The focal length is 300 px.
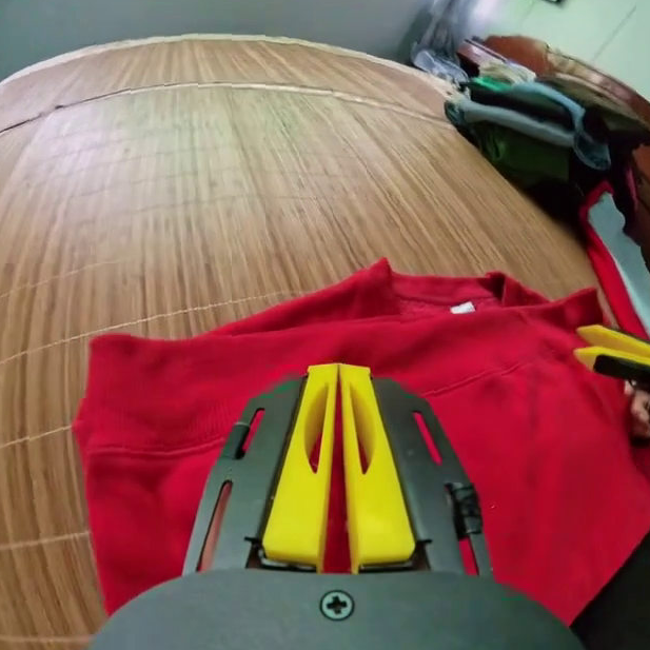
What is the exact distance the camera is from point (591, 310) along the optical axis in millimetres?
378

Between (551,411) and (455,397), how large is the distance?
0.14 metres

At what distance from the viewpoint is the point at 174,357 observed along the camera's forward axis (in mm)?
174

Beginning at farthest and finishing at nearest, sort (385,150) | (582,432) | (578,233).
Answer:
(578,233) → (385,150) → (582,432)

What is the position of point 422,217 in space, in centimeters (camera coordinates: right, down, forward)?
(14.5, -16.5, 42.5)

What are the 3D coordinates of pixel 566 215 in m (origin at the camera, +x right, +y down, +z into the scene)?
(0.770, -0.391, 0.754)

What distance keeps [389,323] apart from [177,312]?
0.18 m

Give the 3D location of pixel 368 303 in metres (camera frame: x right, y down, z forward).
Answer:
(0.039, -0.020, 0.271)

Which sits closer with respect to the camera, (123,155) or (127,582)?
(127,582)

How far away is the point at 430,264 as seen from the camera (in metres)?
0.37

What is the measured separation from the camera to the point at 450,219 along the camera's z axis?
451mm

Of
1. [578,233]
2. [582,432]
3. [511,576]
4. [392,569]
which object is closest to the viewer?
[392,569]

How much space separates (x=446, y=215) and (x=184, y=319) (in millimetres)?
421

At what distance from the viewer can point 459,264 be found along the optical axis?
0.39 metres

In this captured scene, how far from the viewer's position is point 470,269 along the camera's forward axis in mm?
396

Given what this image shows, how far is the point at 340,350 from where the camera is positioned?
0.737 ft

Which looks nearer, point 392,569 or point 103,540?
point 392,569

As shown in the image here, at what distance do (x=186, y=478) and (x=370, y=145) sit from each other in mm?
573

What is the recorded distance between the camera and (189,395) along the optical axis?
164 millimetres

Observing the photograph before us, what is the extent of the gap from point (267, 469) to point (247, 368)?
123 mm

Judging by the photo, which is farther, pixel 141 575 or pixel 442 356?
pixel 442 356

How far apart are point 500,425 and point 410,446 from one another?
21.3cm

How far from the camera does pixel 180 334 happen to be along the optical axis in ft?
0.73
